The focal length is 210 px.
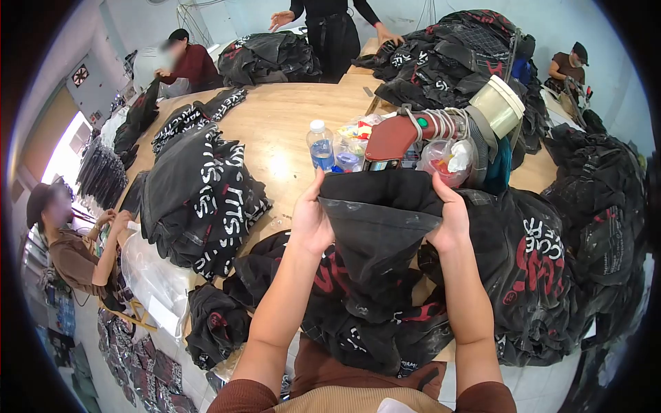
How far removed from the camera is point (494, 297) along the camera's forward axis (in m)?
0.32

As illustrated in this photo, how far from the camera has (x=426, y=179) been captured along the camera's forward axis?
0.917ft

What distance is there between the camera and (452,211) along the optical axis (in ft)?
0.89

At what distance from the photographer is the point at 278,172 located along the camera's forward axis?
66.8 cm

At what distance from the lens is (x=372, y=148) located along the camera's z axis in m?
0.26

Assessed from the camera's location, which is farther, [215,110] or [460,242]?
[215,110]

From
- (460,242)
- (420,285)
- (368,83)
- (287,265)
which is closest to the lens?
(460,242)

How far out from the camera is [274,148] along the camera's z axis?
72.9 cm

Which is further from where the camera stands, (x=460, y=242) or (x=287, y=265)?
(x=287, y=265)

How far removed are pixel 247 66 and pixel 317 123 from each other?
0.88m

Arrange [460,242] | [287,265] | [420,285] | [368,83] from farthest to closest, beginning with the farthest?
[368,83] > [420,285] > [287,265] > [460,242]

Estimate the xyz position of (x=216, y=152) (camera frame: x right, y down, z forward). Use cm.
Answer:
(-31.4, -13.7, 47.6)

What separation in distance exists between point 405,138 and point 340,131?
0.34m

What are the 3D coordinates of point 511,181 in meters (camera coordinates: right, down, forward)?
(0.622, -0.086, 0.564)

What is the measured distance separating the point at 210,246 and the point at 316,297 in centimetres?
29.8

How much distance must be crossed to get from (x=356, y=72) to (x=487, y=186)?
0.93 metres

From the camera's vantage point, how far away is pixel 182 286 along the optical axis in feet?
1.52

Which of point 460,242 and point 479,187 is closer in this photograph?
point 460,242

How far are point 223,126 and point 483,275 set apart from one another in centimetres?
112.8

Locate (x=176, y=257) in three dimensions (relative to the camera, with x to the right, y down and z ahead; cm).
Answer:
(-40.9, 13.2, 41.4)

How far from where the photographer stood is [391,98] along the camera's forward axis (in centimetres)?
74.0

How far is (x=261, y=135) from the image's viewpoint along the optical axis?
77.7cm

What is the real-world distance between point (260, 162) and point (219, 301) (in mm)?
483
